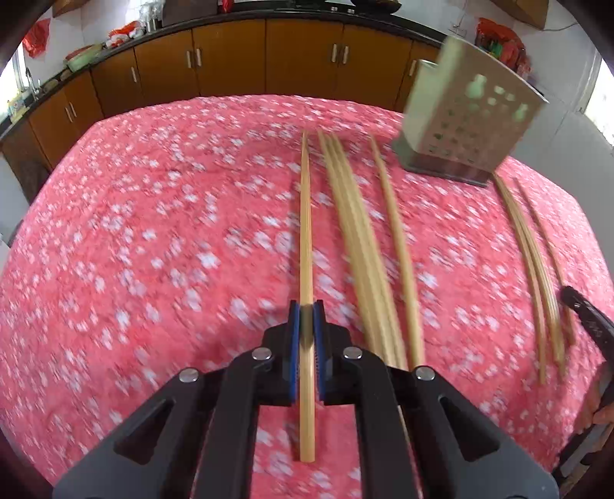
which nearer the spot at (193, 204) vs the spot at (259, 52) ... The spot at (193, 204)
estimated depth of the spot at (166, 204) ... 156 millimeters
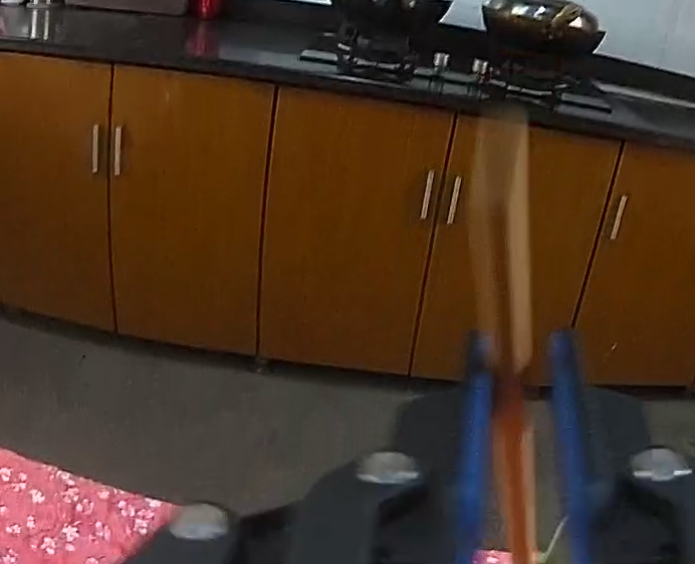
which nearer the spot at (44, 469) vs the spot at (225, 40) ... The spot at (44, 469)
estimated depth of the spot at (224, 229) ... 1328 millimeters
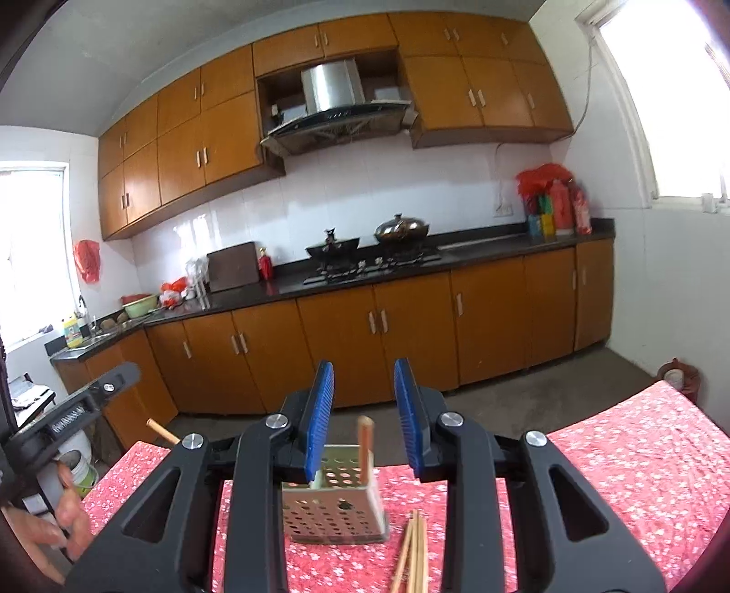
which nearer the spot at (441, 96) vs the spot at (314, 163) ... The spot at (441, 96)
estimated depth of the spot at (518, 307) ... 1300 millimeters
